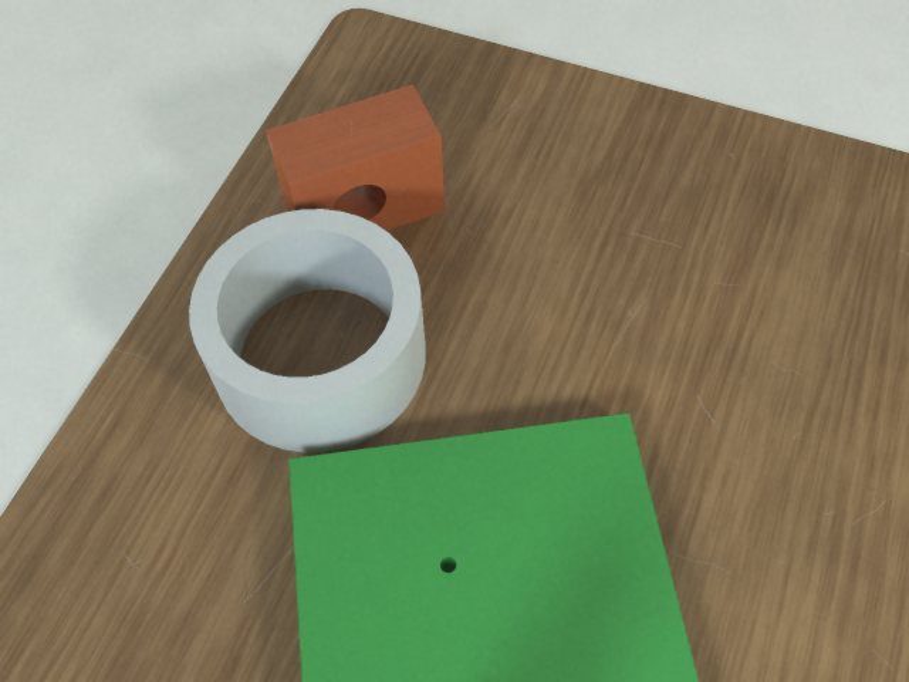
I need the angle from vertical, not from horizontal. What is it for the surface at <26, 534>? 90 deg.
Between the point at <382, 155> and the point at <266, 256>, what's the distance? 0.07 metres.
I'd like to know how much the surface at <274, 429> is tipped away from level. 90 deg.
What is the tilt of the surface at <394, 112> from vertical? 90 deg.
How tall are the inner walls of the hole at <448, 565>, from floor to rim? 0.01 metres.
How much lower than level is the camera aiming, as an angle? 59 deg.
